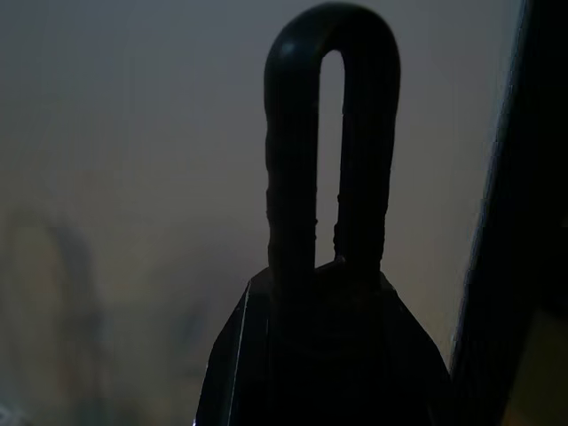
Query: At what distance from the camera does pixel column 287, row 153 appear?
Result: 6.0 centimetres
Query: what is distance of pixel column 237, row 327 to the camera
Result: 7.2 centimetres
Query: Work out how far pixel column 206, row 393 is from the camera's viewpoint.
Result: 6.5 centimetres
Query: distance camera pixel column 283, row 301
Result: 7.0 centimetres
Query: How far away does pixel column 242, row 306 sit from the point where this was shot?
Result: 7.6 centimetres
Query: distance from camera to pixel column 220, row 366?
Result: 6.7 centimetres
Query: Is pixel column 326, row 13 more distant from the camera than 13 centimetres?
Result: no
